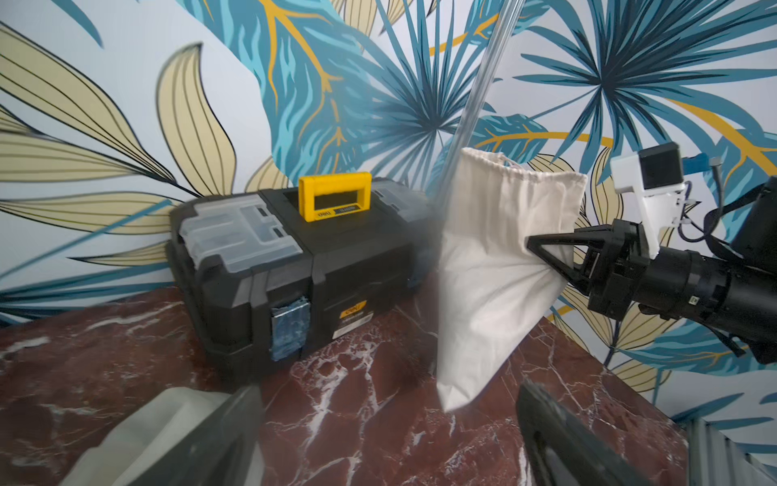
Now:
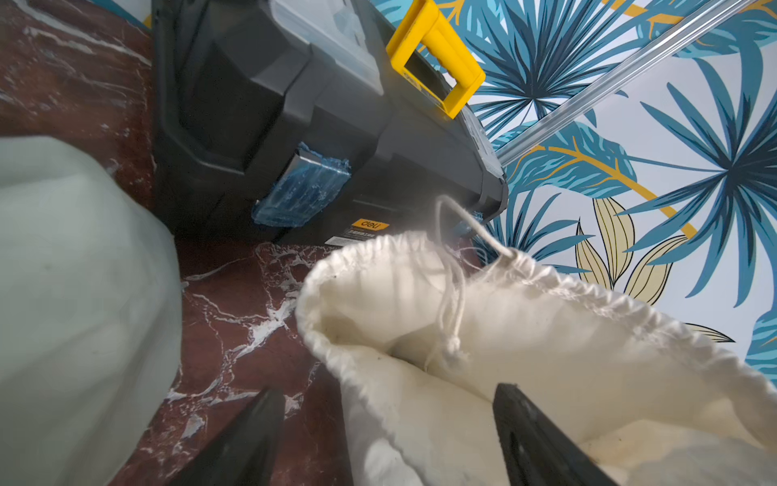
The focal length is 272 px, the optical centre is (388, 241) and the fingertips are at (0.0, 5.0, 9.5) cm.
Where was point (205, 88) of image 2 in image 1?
[216, 321]
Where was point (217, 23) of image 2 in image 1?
[208, 292]
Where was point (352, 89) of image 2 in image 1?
[283, 266]
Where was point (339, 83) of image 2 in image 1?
[274, 270]
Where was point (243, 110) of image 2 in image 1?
[236, 319]
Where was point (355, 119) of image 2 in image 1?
[292, 278]
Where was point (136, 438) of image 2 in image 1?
out of view
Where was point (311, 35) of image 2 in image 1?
[249, 262]
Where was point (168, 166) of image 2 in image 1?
[217, 364]
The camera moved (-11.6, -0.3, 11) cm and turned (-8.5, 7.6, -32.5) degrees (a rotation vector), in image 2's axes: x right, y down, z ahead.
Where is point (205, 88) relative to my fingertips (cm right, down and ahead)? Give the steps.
Match in image 1: (216, 321)
Lens distortion: small, but non-square pixels can throw off triangulation
Depth by eye ≈ 13.5 cm
Right of the camera ≈ -9.1 cm
Down from the camera ≈ -7.1 cm
From the fingertips = (right, down, depth) - fingertips = (-9.1, -7.1, 13.5) - (0.0, 5.0, 9.5) = (-9.1, -12.1, 4.0) cm
Between the fingers? no
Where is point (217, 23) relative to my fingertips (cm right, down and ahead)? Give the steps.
Match in image 1: (208, 292)
Lens distortion: small, but non-square pixels can throw off triangulation
Depth by eye ≈ 12.7 cm
Right of the camera ≈ -8.0 cm
Down from the camera ≈ -9.6 cm
From the fingertips = (right, down, depth) - fingertips = (-8.0, -9.6, 12.7) - (0.0, 5.0, 9.5) = (-8.0, -14.6, 3.2) cm
Between the fingers? no
